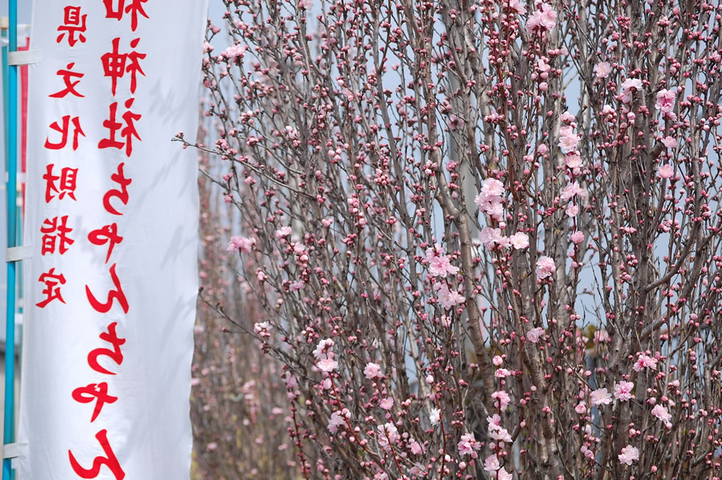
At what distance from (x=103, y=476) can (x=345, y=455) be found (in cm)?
161

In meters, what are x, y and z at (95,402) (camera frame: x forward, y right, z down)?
(6.21, -1.04, 0.63)

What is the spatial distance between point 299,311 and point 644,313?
2359 mm

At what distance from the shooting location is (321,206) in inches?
292

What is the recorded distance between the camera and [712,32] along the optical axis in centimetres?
656

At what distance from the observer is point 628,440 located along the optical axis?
6.46m

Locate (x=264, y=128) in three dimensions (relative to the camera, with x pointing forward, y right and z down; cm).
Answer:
(783, -48, -55)

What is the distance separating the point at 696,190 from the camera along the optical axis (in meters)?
6.02

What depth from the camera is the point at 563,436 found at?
6828mm

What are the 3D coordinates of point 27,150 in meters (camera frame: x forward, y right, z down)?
(6.53, -1.37, -0.37)

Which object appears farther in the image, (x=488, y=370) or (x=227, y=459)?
(x=227, y=459)

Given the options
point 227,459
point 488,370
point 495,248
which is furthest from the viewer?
point 227,459

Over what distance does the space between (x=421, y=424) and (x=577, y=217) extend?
5.31 feet

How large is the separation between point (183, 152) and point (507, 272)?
1418 mm

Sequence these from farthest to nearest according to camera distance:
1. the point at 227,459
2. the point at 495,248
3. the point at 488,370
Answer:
the point at 227,459 > the point at 488,370 > the point at 495,248

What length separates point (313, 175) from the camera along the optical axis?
7.48m

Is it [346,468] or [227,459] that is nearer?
[346,468]

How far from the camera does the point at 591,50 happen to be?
732 centimetres

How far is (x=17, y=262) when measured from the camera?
6.66m

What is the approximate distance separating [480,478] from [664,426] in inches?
43.0

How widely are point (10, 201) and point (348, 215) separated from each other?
1.55m

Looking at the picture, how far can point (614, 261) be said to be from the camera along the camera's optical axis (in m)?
6.40

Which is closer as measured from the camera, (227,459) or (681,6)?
(681,6)
